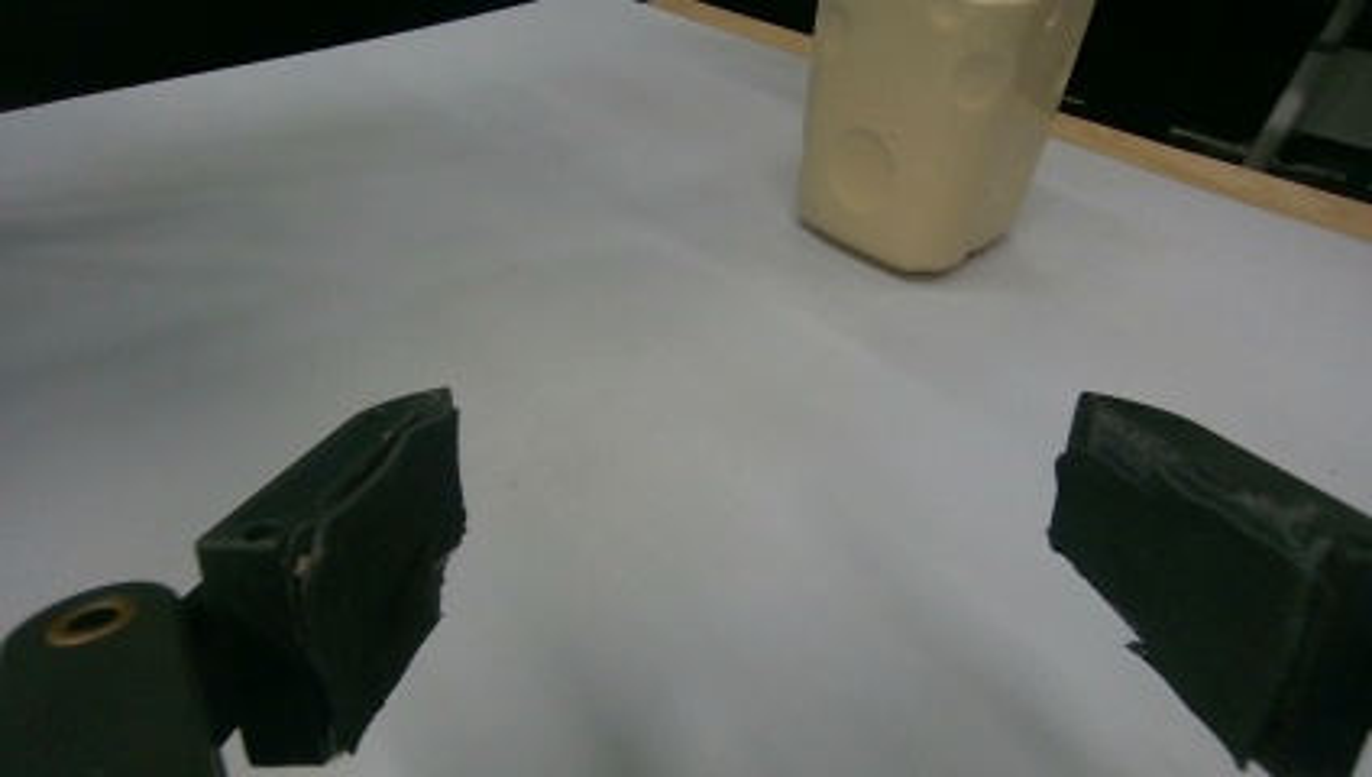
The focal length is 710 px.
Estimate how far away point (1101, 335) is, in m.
0.27
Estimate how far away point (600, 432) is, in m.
0.23
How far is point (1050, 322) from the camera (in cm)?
27.6
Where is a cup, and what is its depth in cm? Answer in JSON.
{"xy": [930, 131], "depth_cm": 25.0}
